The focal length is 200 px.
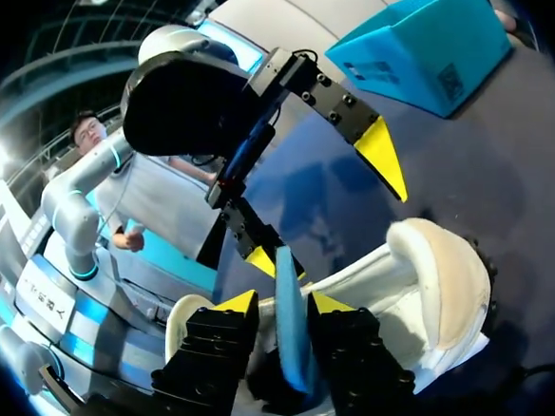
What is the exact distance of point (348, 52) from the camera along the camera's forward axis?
281 mm

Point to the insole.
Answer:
[289,350]

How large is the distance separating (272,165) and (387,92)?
1.527ft

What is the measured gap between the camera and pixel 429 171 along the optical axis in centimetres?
17.8

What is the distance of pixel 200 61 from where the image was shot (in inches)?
3.31

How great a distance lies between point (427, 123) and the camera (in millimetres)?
207

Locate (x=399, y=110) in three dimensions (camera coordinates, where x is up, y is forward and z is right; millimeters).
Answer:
(174, 272, 210)

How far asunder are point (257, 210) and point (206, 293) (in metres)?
2.188

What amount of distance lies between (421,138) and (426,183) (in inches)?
3.18

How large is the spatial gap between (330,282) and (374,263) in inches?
1.18

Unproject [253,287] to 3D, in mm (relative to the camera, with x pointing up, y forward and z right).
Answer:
(-150, 358, -47)

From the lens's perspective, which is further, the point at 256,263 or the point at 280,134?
the point at 280,134

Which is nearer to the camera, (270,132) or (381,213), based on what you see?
(270,132)

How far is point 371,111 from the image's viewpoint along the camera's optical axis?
0.253ft

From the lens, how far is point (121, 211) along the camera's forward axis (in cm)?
81.2

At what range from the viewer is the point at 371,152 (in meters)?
0.081

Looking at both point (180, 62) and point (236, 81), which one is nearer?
point (180, 62)

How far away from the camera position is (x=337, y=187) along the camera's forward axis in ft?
1.029
